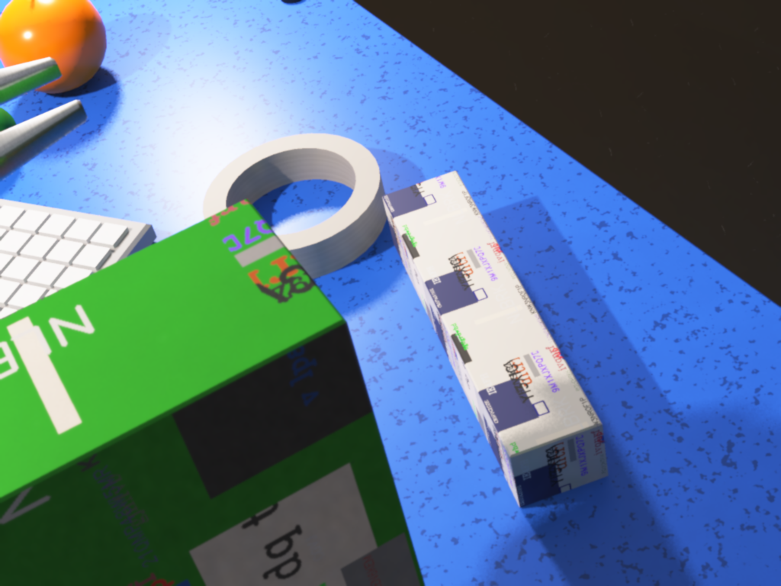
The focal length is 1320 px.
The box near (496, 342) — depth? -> 617 millimeters.
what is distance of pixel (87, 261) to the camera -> 750 millimeters.
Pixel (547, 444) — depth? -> 569 millimeters.
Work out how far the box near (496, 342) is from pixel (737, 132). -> 1339 millimeters.
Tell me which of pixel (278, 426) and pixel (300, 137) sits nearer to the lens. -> Pixel (278, 426).
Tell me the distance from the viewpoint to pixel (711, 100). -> 1919 millimeters.
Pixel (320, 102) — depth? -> 850 millimeters.
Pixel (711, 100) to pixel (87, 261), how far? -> 1358 millimeters.
